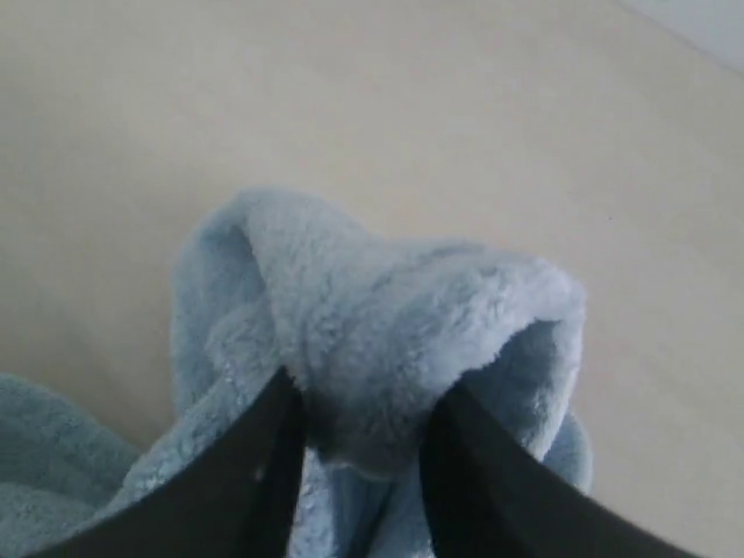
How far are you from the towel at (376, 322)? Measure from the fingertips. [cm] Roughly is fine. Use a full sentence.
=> The towel at (376, 322) is located 3 cm from the end effector's fingertips.
